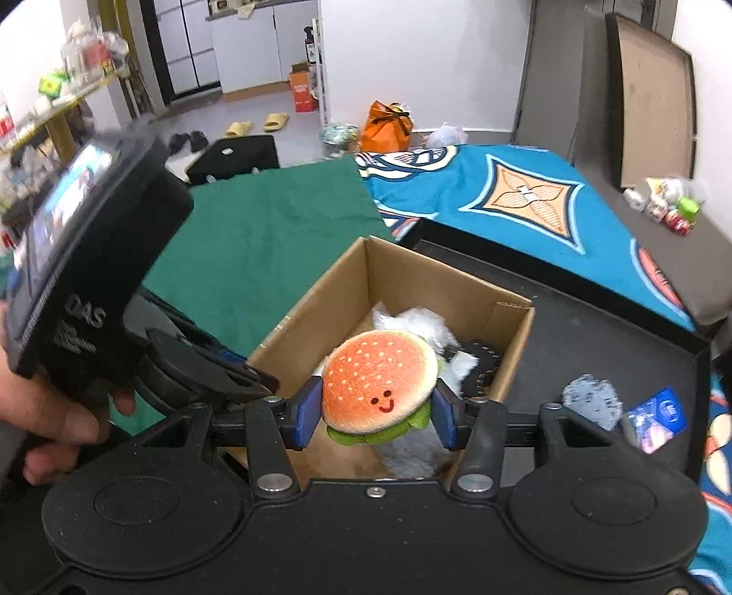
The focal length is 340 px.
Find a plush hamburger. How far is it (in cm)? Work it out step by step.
Position in the image: (380, 380)
Edge pixels: (323, 381), (435, 382)
Size in the image = sqrt((435 - 323)^2 + (382 - 381)^2) = 112 px
Actual size: about 4.3 cm
Depth = focal length * actual size / size in the image = 340 * 4.3 / 112 = 13.1 cm
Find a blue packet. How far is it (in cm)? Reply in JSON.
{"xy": [659, 419], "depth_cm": 22.6}
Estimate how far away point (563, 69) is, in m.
0.945
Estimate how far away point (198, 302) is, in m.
0.371
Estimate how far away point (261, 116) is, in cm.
177.9
